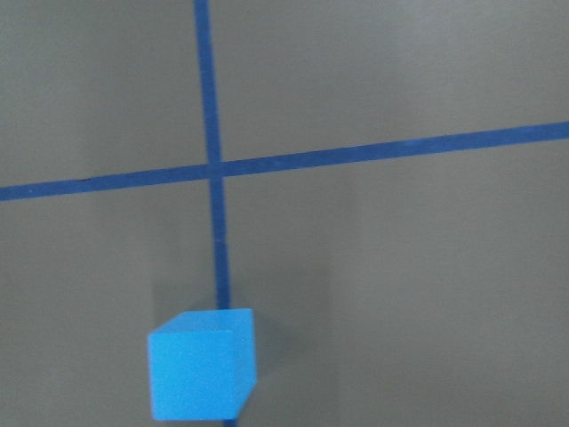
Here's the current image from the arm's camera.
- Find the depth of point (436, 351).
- 26.7 centimeters
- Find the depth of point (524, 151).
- 25.7 centimeters
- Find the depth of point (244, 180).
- 28.4 centimeters
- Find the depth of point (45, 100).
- 30.6 centimeters
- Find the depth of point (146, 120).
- 29.4 centimeters
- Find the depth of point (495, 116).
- 25.9 centimeters
